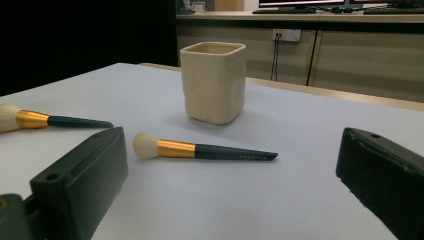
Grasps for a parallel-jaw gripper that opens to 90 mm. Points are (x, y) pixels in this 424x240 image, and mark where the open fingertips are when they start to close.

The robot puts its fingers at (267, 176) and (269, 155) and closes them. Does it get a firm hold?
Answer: No

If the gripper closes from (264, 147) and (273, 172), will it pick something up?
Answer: No

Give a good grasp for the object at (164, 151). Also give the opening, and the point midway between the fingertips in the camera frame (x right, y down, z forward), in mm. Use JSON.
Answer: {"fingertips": [[186, 170], [200, 140]], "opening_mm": 60, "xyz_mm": [-22, 43, 269]}

